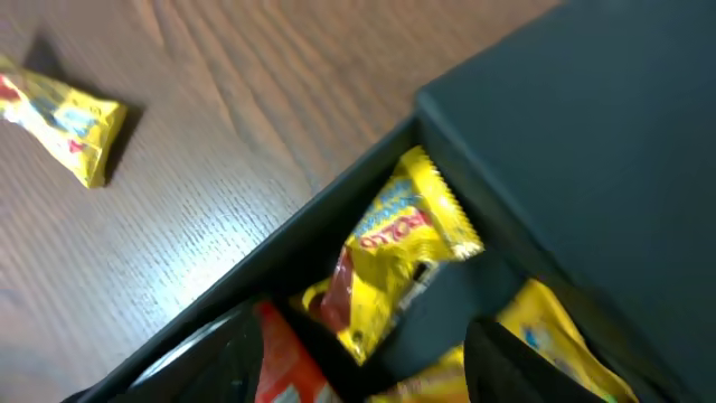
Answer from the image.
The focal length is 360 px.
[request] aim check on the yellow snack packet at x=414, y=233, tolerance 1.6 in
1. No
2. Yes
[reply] 2. Yes
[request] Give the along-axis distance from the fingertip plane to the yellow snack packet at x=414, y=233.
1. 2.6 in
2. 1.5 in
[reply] 1. 2.6 in
